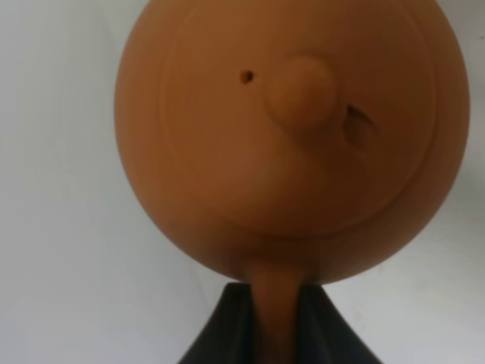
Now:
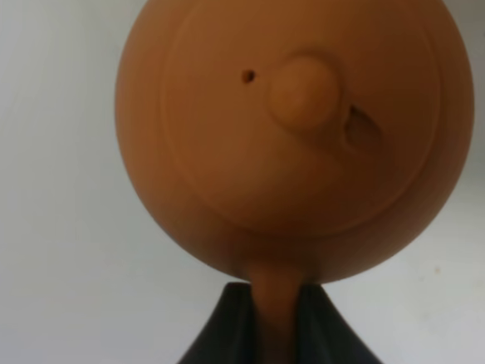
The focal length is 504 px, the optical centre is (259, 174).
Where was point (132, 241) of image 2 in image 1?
[68, 197]
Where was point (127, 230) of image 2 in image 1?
[64, 185]
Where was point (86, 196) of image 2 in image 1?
[27, 140]
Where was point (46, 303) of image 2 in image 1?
out of view
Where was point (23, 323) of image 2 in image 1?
out of view
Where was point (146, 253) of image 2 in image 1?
[80, 212]
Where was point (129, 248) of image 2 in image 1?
[63, 205]
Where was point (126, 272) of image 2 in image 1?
[55, 229]
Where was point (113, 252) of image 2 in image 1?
[44, 205]
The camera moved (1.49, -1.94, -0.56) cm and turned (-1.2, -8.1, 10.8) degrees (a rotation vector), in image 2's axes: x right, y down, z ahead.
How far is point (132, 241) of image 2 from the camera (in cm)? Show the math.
Match in image 1: (68, 197)
Lens distortion: small
With the camera's turn undone = (68, 197) rotated by (1.2, 8.1, -10.8) degrees = (152, 213)
Shift in y = 213 - 241 = -28 px
Pixels from centre = 213 - 174 = 39 px
Depth = (focal length * move down - pixels from centre * move ahead) / shift = (504 * (-1.94) - 39 * (-0.56)) / (-28) = (-977.76 - (-21.84)) / (-28) = -955.92 / (-28) = 34.1 cm
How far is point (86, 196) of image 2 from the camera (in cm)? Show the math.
Match in image 1: (27, 140)
Lens distortion: small
With the camera's turn undone = (27, 140) rotated by (1.2, 8.1, -10.8) degrees = (105, 167)
Shift in y = 167 - 196 = -29 px
Pixels from centre = 167 - 174 = -7 px
Depth = (focal length * move down - pixels from centre * move ahead) / shift = (504 * (-1.94) - (-7) * (-0.56)) / (-29) = (-977.76 - 3.92) / (-29) = -981.68 / (-29) = 33.9 cm
